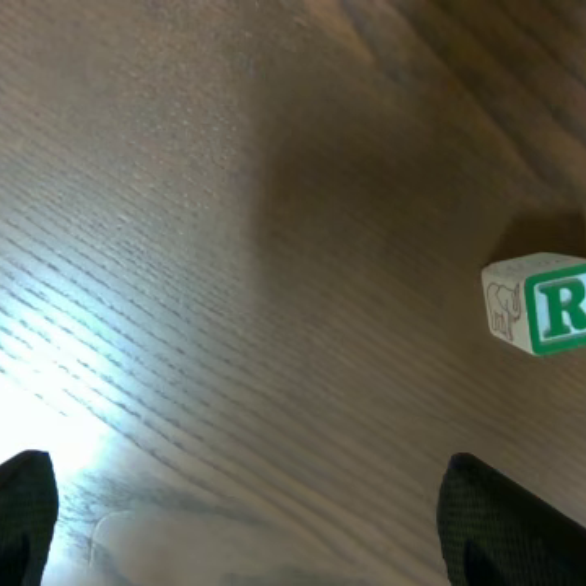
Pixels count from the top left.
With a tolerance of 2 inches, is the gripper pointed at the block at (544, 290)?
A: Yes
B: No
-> B
